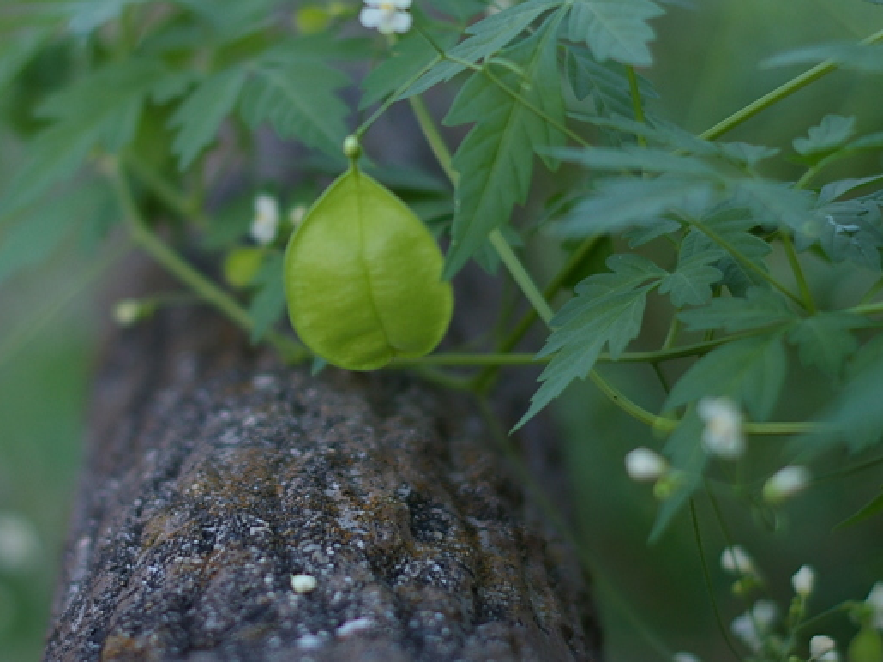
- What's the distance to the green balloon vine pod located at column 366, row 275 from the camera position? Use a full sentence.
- In this image, the depth of the green balloon vine pod located at column 366, row 275 is roughly 0.214 m.
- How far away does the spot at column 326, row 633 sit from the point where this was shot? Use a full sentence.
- The depth of the spot at column 326, row 633 is 0.202 m.
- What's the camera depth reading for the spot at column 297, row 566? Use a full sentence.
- The spot at column 297, row 566 has a depth from the camera of 0.215 m.
